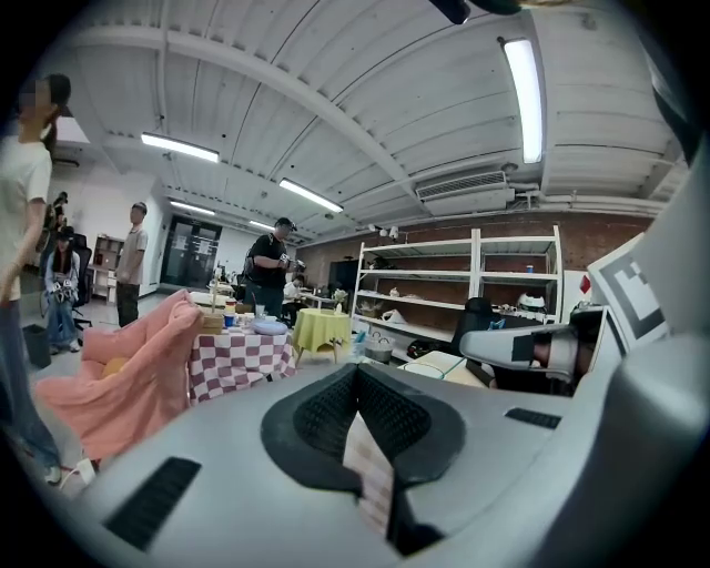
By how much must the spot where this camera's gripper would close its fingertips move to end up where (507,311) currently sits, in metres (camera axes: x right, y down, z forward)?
(1.612, 0.245, 1.289)

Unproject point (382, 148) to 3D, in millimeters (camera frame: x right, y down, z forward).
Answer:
(350, -1703, 1763)

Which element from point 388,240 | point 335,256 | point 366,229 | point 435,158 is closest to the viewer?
point 435,158

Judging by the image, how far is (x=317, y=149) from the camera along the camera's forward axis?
1927 millimetres

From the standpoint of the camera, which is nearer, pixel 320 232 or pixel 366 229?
pixel 366 229

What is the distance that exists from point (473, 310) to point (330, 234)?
4.357 metres

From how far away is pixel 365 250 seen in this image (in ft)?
10.065

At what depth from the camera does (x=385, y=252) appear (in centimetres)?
302.1

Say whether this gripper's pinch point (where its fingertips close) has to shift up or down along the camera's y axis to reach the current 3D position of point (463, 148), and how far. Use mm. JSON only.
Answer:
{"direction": "up", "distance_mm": 1678}

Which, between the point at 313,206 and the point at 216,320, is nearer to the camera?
the point at 216,320

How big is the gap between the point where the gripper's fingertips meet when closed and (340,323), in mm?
1713

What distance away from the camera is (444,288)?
2.541 meters

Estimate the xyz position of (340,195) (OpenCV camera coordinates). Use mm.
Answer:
(-285, -1736, 3103)

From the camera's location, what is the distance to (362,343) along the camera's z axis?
8.208ft

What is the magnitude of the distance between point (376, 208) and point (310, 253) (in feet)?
10.199

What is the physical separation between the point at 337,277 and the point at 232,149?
126.99 inches

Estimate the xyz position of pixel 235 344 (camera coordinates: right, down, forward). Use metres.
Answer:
(-0.672, 0.349, 0.804)

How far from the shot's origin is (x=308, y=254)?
5.736 m

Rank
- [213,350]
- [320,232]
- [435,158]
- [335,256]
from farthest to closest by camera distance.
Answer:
[320,232], [335,256], [435,158], [213,350]

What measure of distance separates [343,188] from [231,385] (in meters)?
3.177

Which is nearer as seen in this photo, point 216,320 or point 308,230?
point 216,320

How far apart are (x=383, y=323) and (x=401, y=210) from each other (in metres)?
2.335

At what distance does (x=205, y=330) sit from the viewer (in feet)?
2.379

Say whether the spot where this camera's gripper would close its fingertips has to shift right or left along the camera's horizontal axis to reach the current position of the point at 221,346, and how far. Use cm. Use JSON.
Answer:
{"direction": "left", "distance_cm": 74.2}

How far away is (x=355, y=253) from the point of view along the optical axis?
4113 millimetres

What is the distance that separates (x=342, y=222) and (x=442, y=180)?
2.694 meters

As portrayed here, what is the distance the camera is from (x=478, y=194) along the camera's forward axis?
181.3 centimetres
